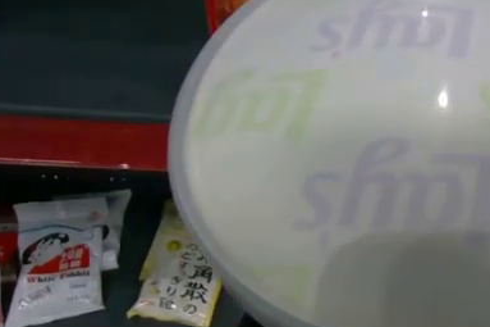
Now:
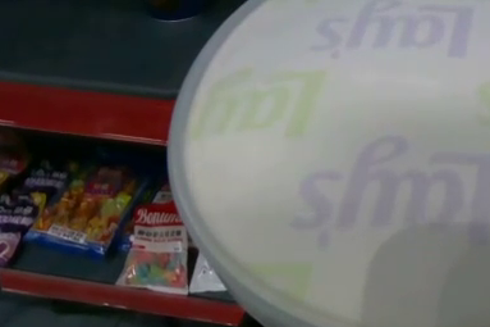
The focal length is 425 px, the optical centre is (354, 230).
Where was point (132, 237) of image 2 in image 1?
out of view
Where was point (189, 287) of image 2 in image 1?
[7, 324]
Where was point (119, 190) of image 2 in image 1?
out of view
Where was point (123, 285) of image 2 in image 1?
out of view
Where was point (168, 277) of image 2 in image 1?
out of view
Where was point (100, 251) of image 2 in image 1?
out of view
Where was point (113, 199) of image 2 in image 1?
out of view
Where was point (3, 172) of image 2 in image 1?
out of view
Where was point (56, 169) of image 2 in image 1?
out of view
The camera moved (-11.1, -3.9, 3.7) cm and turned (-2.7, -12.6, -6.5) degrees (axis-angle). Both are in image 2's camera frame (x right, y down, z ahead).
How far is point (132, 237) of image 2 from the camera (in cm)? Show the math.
Match in image 1: out of view, so can't triangulate
Estimated depth ~ 77.4 cm
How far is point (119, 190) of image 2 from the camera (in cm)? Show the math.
Match in image 1: out of view, so can't triangulate
Estimated depth ~ 80.4 cm
